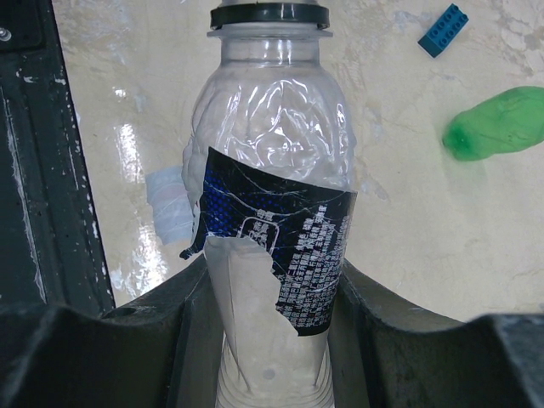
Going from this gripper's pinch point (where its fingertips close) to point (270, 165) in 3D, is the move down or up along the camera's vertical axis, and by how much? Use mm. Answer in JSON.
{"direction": "up", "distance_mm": 28}

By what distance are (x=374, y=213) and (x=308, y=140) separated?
1.165 ft

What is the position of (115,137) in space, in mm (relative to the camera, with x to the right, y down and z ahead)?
(-182, -80, 370)

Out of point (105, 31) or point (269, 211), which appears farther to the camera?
point (105, 31)

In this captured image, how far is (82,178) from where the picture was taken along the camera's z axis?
0.360 meters

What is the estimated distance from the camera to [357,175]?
0.414 meters

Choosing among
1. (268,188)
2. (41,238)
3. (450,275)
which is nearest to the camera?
(268,188)

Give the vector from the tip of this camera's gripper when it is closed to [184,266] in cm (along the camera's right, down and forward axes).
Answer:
(-10.4, 4.6, 22.2)

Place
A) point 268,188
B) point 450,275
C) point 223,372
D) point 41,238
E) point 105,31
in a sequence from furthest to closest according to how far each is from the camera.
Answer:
1. point 450,275
2. point 105,31
3. point 41,238
4. point 223,372
5. point 268,188

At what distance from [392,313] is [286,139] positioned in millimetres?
47

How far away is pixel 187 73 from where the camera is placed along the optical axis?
389 mm

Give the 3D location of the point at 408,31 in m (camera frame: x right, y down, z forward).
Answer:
(0.173, -0.238, 0.442)

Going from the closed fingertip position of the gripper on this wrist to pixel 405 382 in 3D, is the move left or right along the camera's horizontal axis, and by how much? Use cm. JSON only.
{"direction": "right", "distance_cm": 2.4}

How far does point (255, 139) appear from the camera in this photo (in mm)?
74

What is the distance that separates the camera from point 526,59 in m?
0.471

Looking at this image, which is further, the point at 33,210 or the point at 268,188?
the point at 33,210

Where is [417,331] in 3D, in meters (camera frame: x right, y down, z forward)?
(0.022, 0.020, 0.053)

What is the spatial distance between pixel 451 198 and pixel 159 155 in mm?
367

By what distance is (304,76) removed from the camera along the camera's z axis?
0.078m

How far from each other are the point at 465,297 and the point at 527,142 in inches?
7.88

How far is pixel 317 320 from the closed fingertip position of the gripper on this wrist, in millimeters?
62

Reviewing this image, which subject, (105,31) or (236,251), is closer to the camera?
(236,251)

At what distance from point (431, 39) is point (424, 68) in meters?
0.035

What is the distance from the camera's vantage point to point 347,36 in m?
0.427

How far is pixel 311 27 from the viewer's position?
0.077 m

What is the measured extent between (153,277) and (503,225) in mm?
448

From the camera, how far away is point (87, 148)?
1.196 ft
